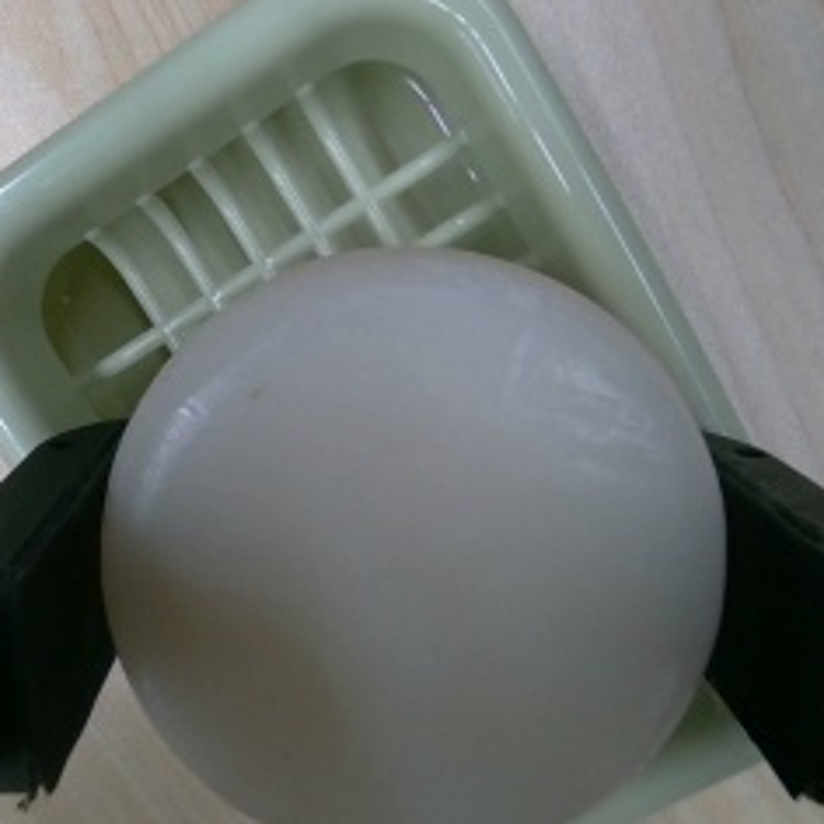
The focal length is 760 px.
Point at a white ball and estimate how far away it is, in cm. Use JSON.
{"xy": [413, 532], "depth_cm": 7.2}
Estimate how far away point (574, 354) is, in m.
0.071
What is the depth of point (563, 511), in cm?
7.1
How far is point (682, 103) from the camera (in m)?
0.117
